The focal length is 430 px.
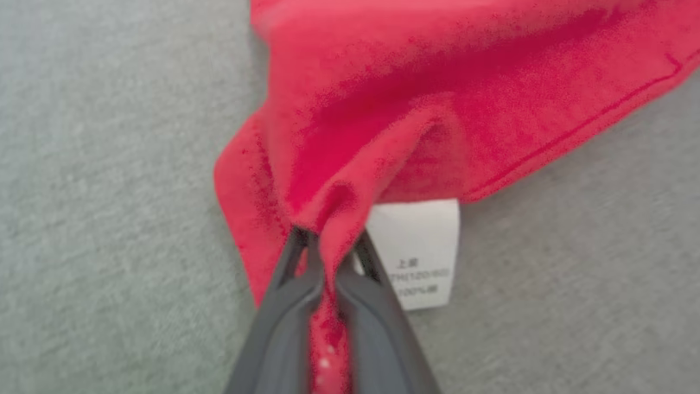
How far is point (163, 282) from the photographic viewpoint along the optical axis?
11.6 cm

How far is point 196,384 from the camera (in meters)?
0.105

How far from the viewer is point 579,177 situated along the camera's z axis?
0.160m

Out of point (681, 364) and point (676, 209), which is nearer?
point (681, 364)

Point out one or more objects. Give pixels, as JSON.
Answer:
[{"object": "white care label", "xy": [422, 263]}, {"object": "garment", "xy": [455, 66]}]

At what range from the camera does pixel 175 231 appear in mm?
124

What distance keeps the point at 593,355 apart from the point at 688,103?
13.4 cm

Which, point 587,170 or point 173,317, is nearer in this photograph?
point 173,317

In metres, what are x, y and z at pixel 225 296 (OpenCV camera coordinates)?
(-0.034, 0.027, 0.117)

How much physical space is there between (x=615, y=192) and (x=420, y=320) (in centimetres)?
9.1

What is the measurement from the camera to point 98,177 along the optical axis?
131 millimetres

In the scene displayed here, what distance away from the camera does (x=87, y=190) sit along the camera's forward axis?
0.128 meters

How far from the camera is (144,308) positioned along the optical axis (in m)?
0.112

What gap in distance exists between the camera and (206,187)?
5.24 inches

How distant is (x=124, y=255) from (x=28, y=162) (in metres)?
0.051

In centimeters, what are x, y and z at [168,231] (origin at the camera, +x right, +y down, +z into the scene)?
(-5.3, 1.0, 12.4)

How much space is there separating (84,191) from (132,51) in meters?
0.071
